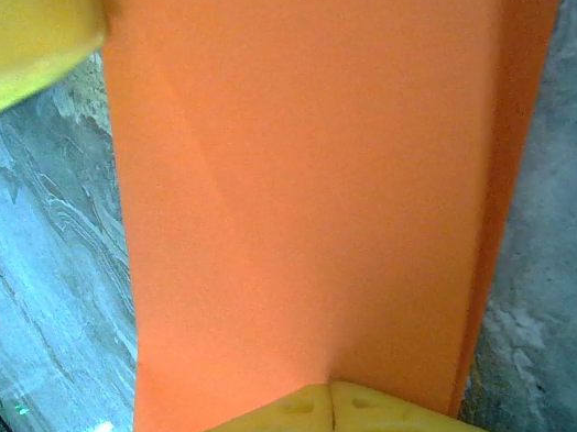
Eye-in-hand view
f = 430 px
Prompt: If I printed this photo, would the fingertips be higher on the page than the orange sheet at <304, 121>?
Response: no

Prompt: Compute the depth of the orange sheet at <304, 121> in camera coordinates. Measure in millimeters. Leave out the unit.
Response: 74

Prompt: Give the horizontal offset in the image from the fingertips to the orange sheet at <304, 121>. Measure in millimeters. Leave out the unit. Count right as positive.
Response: -6

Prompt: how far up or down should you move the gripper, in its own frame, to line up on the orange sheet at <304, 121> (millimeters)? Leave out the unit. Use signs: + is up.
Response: 59

